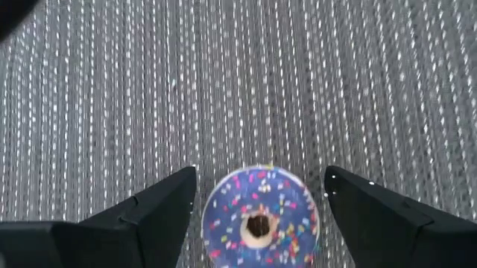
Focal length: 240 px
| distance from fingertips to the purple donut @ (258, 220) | 2 cm |
